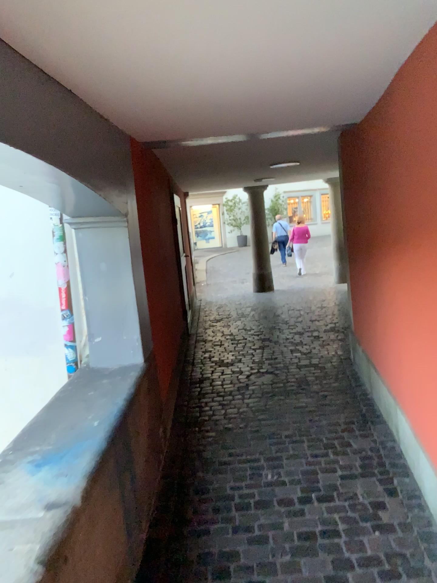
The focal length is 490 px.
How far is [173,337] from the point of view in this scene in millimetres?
4090

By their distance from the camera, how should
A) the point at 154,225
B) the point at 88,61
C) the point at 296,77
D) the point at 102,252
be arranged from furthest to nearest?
1. the point at 154,225
2. the point at 102,252
3. the point at 296,77
4. the point at 88,61

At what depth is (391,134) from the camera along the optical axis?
2.32 meters

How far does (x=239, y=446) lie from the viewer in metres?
3.05

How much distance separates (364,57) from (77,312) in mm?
1936

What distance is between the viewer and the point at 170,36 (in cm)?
144

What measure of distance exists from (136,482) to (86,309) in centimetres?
100

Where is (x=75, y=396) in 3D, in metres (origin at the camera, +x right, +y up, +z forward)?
(-0.68, -0.53, 2.33)

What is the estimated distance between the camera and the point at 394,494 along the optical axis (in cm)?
240

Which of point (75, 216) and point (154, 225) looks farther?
point (154, 225)

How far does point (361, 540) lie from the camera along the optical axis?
2084 mm

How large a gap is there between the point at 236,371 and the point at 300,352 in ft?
2.52

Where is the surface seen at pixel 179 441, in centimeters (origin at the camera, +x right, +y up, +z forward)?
(-25, -103, 318)

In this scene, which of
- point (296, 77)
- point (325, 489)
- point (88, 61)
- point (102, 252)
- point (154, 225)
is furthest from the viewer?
point (154, 225)

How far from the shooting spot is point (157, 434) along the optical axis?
2.92 m

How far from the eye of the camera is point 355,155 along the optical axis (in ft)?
11.1

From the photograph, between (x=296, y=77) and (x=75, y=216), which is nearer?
(x=296, y=77)

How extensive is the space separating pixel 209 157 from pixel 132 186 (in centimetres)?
165

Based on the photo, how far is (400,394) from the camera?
2.68m

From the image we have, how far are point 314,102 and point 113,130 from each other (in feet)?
3.46

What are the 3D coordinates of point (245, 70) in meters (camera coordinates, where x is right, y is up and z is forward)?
(0.11, 0.81, 1.82)

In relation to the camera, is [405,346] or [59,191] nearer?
[59,191]

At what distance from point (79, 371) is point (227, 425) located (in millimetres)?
1131
